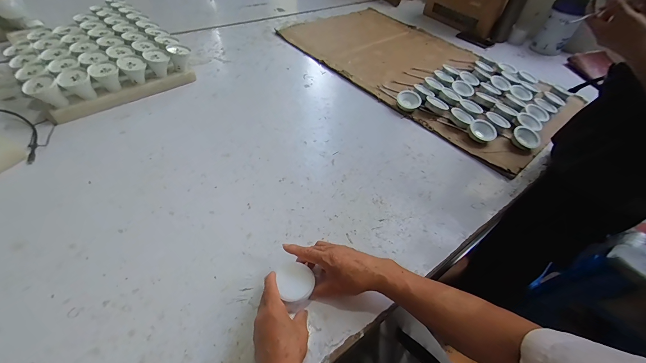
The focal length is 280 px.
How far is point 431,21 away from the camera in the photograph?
1.332 meters

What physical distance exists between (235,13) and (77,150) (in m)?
1.038

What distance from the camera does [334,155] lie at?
69.1 cm

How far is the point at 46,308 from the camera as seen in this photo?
0.420 meters

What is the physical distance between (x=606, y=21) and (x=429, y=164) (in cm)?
43.0

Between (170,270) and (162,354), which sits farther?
(170,270)

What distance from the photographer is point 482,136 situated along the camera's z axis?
76.0 centimetres

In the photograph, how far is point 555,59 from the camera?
1.178 meters

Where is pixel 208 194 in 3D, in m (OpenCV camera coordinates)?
(-0.243, 0.027, 0.583)

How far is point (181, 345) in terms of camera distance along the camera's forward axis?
0.399m

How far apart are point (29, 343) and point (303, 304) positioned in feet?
1.268

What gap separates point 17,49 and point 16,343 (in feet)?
2.566

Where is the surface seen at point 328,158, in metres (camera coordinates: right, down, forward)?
(0.014, -0.057, 0.687)

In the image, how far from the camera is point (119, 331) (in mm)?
406

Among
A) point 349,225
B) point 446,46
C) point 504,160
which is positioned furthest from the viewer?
point 446,46

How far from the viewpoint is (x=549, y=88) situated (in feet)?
3.120

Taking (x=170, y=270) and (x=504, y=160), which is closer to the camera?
(x=170, y=270)

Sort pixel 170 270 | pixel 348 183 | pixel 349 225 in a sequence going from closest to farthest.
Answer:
1. pixel 170 270
2. pixel 349 225
3. pixel 348 183

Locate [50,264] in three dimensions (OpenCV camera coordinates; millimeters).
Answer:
(-462, 141, 469)

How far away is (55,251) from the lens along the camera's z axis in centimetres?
48.3

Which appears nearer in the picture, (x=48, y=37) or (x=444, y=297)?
(x=444, y=297)

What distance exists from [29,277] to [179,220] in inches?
9.21

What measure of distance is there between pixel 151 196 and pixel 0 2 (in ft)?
3.166
